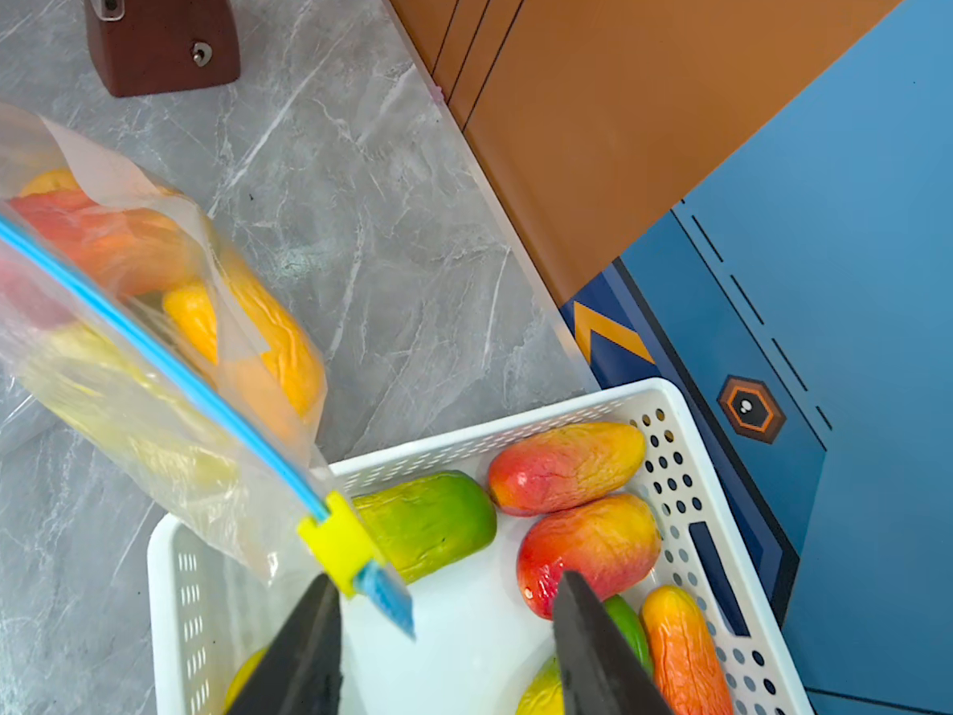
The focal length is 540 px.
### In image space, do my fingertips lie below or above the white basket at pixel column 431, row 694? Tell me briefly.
In the picture, the fingertips are above the white basket at pixel column 431, row 694.

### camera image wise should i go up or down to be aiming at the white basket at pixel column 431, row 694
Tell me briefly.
The answer is down.

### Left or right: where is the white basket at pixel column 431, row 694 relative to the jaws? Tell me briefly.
For the white basket at pixel column 431, row 694, it's left.

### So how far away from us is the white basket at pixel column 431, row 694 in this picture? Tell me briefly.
Roughly 33.9 cm.

